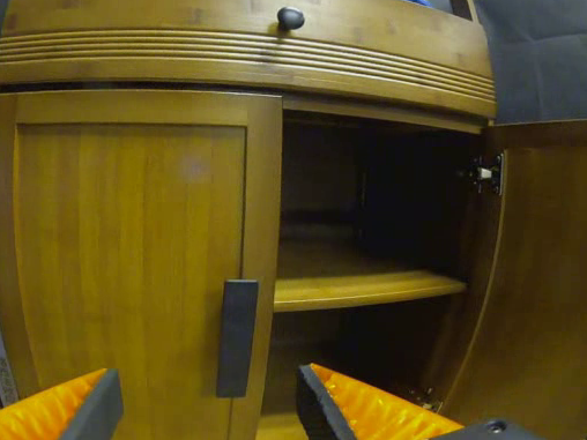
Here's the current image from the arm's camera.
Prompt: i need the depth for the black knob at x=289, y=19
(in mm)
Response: Approx. 301 mm.

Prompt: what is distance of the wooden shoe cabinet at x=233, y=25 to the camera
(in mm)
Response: Approx. 305 mm.

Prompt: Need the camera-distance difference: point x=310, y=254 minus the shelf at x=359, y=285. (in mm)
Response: Approx. 146 mm.

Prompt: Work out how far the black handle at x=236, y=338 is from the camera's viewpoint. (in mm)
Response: Approx. 333 mm.

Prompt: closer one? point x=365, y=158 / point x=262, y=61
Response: Point x=262, y=61.

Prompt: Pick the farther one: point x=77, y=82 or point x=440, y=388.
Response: Point x=440, y=388.

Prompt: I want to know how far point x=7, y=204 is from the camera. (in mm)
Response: Approx. 258 mm.

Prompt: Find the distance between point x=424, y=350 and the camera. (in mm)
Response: Approx. 531 mm.

